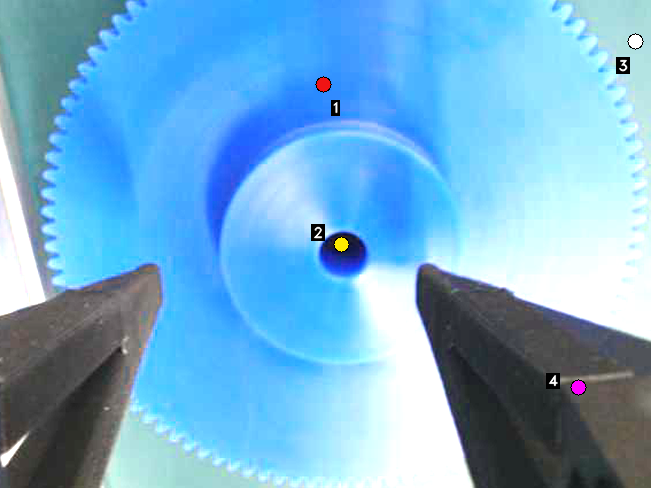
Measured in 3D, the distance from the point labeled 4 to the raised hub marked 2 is 4.1 inches.
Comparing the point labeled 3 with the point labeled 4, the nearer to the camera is the point labeled 4.
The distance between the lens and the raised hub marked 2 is 7.5 inches.
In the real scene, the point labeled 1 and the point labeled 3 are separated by 3.2 inches, point to point.
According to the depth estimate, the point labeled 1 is 7.1 inches from the camera.
